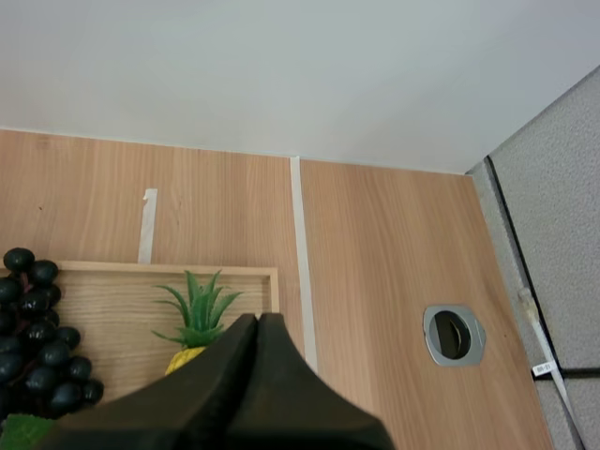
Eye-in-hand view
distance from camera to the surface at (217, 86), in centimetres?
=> 34.6
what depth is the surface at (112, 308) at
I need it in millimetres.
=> 327
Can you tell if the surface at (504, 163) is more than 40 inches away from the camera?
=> No
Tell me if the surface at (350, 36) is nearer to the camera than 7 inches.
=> No
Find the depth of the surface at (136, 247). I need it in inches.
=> 14.3
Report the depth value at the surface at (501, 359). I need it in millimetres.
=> 425
